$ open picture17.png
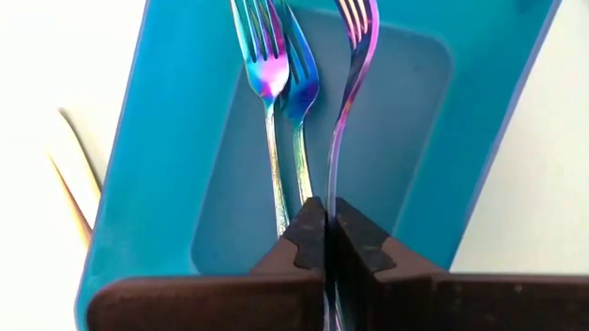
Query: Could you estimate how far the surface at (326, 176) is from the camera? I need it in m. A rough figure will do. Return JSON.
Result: {"result_m": 0.16}
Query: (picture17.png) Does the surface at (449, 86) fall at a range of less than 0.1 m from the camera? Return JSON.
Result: {"result": false}
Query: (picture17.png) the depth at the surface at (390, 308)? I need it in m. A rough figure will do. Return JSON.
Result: {"result_m": 0.05}
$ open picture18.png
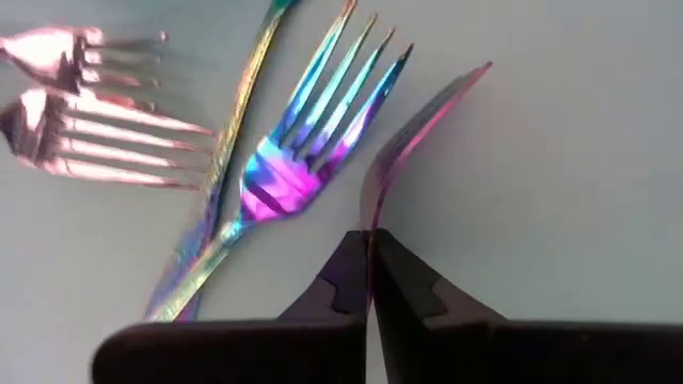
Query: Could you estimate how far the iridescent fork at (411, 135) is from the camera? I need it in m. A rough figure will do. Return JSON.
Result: {"result_m": 0.11}
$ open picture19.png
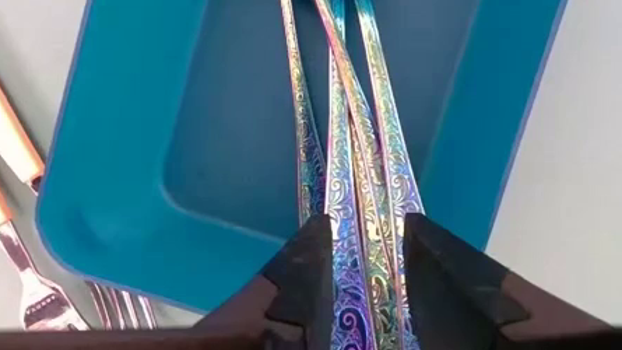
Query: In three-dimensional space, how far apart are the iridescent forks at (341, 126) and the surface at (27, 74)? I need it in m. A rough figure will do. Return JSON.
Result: {"result_m": 0.15}
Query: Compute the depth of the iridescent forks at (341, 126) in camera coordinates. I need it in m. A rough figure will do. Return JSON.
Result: {"result_m": 0.15}
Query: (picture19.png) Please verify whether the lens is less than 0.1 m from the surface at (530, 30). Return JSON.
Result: {"result": false}
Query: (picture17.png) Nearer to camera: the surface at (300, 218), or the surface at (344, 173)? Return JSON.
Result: {"result": "surface at (300, 218)"}
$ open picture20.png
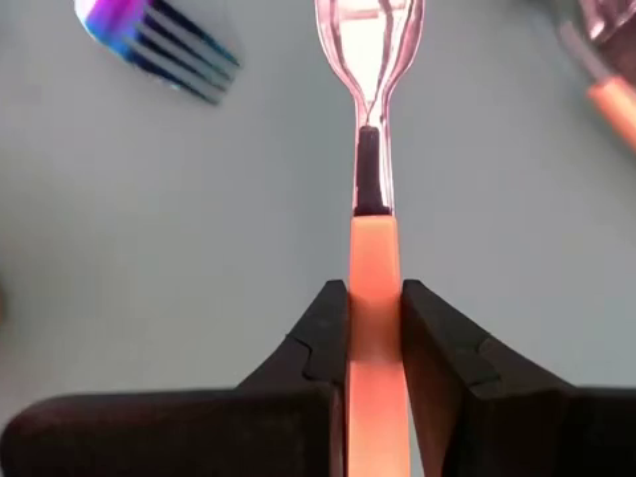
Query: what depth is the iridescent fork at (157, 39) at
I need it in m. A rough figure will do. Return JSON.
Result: {"result_m": 0.15}
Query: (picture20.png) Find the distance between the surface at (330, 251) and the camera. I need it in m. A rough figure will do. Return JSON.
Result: {"result_m": 0.18}
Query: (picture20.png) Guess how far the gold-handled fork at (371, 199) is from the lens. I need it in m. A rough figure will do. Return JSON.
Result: {"result_m": 0.10}
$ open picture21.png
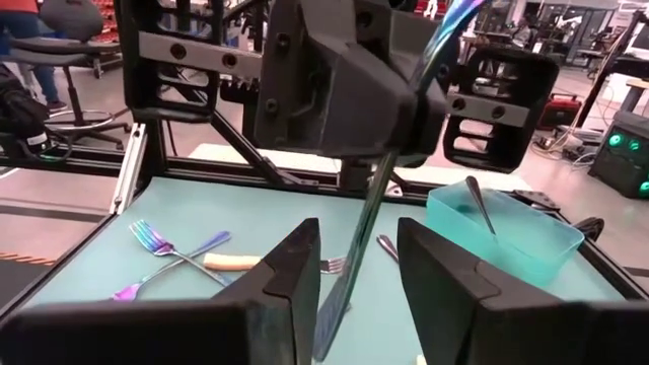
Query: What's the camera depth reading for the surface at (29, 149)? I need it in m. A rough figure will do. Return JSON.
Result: {"result_m": 0.57}
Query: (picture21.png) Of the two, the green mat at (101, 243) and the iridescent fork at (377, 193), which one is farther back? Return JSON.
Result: {"result": "green mat"}
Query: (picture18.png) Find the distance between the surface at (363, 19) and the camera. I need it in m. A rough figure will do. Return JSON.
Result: {"result_m": 0.11}
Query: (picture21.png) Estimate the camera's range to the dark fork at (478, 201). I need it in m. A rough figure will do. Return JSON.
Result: {"result_m": 0.53}
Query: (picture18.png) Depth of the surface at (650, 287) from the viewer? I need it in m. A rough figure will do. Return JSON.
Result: {"result_m": 0.10}
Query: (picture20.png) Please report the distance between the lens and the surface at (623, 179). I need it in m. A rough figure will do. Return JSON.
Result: {"result_m": 0.18}
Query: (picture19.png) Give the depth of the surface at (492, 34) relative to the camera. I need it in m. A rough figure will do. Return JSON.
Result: {"result_m": 0.17}
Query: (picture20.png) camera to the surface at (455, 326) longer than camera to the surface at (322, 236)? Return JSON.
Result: {"result": false}
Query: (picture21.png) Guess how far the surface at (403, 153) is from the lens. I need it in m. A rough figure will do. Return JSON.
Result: {"result_m": 0.07}
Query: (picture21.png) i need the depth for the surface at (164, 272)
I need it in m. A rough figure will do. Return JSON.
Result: {"result_m": 0.41}
